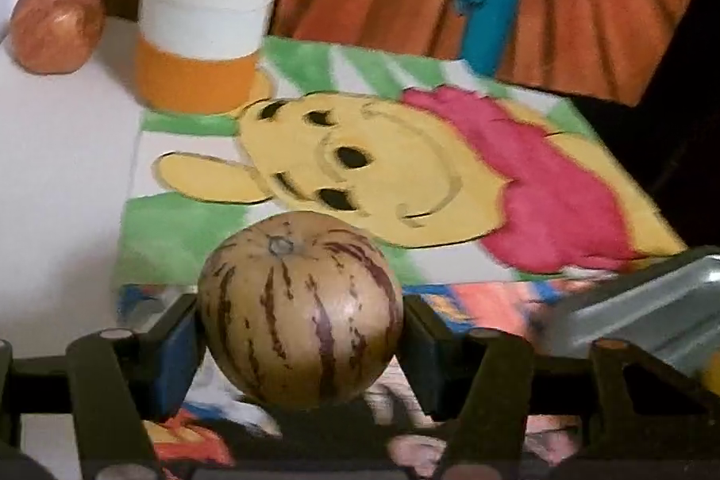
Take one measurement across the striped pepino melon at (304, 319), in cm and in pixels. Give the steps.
Real size ≈ 4.5 cm
Endpoints: (254, 224), (348, 401)
Size in pixels = √((348 - 254)² + (401 - 224)²) = 200 px
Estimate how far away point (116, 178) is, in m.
0.302
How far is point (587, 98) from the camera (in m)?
0.814
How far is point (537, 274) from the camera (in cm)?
31.4
